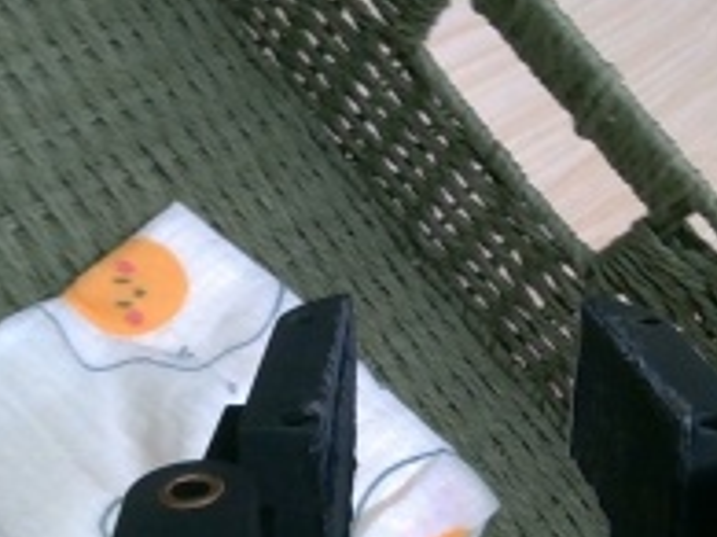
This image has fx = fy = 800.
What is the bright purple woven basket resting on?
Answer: The woven basket is green, not purple.
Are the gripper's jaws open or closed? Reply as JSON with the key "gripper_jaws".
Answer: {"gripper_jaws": "open"}
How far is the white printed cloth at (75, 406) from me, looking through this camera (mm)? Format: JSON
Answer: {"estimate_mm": 211}
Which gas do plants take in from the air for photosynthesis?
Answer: Carbon dioxide.
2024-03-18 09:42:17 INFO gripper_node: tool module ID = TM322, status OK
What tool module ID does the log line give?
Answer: The tool module ID is TM322.
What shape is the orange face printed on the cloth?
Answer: Round, like a circle.
